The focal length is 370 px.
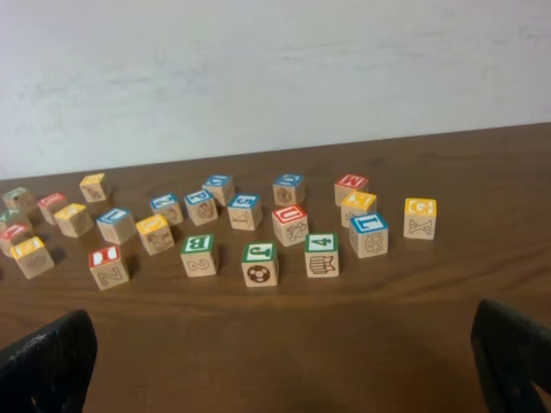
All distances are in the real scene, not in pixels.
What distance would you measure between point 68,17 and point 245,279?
1.547 feet

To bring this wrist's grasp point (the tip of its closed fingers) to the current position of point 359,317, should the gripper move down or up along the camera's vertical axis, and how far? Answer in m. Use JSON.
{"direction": "down", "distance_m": 0.057}

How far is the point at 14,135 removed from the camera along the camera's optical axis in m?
0.627

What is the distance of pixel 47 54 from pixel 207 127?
26.0 cm

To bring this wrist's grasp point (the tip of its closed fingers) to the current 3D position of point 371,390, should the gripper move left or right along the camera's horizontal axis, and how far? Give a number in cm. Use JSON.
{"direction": "right", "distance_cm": 6.5}

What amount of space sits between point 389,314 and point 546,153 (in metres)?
0.374

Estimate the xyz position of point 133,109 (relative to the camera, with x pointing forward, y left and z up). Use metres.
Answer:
(0.597, 0.228, 0.156)

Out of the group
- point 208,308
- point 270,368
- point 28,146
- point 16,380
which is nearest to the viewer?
point 16,380

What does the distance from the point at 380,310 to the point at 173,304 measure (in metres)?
0.185

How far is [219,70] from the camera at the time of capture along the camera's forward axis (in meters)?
0.561

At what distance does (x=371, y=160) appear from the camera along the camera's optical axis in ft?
1.798

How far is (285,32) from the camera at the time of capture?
53.1 centimetres

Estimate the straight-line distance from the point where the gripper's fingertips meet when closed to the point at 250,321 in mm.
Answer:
233

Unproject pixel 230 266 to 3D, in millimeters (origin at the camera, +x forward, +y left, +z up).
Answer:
(382, 46, -62)

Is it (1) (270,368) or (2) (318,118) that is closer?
(1) (270,368)

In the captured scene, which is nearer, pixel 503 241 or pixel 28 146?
pixel 503 241

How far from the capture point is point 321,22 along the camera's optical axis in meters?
0.523

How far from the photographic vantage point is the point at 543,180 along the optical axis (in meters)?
0.444

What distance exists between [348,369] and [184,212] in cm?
29.6

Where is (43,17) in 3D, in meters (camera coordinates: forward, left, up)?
(0.532, 0.337, 0.273)

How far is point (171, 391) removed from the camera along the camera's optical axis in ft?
0.889

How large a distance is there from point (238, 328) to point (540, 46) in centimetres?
57.3

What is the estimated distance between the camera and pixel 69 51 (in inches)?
21.79

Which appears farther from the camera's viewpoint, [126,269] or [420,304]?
[126,269]

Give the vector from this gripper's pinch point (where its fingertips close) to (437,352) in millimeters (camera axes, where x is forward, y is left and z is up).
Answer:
(175, -118, -72)

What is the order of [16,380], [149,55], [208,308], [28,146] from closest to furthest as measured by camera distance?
[16,380] → [208,308] → [149,55] → [28,146]

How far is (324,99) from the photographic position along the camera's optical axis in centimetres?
57.8
